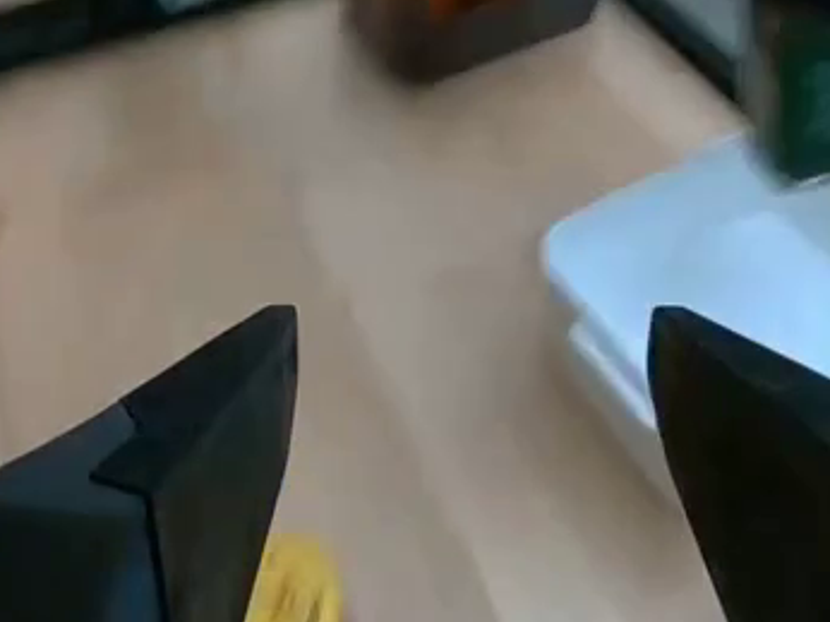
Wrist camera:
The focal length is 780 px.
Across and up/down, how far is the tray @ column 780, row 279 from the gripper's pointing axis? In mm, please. right 201 mm / down 136 mm
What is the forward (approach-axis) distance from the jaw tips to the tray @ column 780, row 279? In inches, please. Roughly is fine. approximately 11 in
